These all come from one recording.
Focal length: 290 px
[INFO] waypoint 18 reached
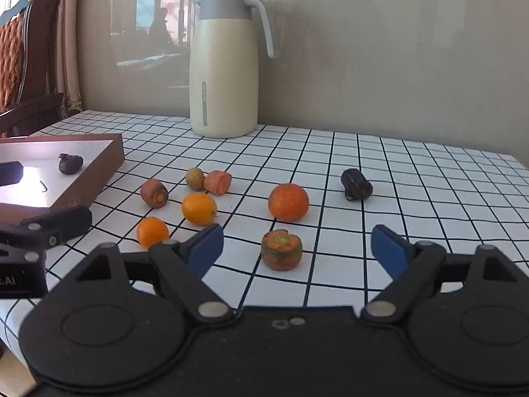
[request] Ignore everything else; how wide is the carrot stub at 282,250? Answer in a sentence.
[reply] To fit around the carrot stub at 282,250, the fingers should spread 35 millimetres.
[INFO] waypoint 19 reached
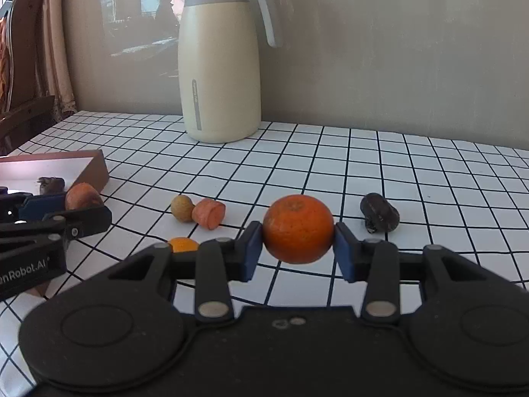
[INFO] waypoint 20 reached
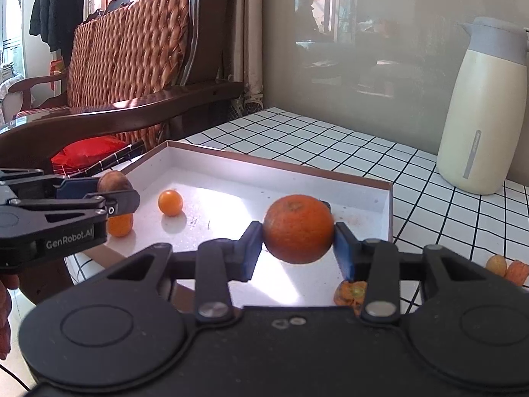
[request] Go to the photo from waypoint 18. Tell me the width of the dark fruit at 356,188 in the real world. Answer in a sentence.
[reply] Side to side, the width of the dark fruit at 356,188 is about 30 millimetres.
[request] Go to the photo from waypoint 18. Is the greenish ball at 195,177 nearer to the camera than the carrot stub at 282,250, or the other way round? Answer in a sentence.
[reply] Between the greenish ball at 195,177 and the carrot stub at 282,250, the nearer to the camera turns out to be the carrot stub.
